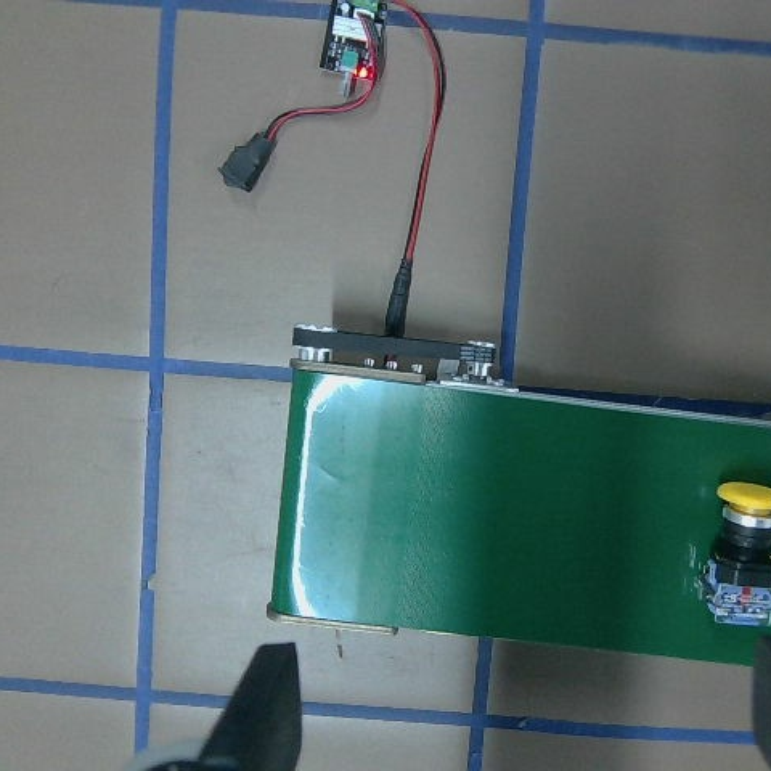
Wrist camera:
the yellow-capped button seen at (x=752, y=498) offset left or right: Right 6.0 in.
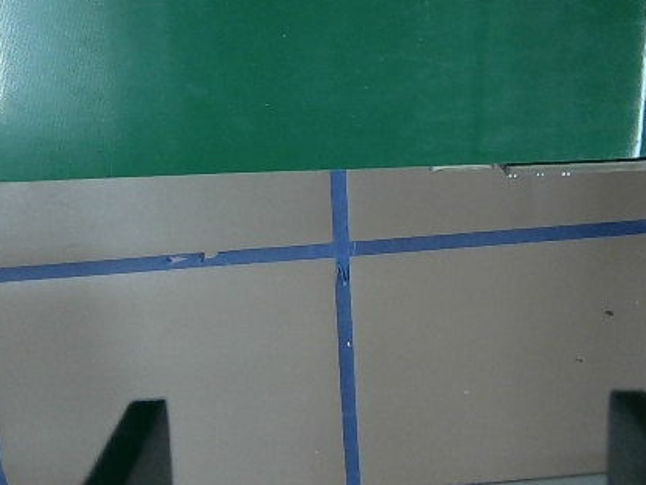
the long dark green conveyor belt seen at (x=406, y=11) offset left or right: Right 1.0 in.
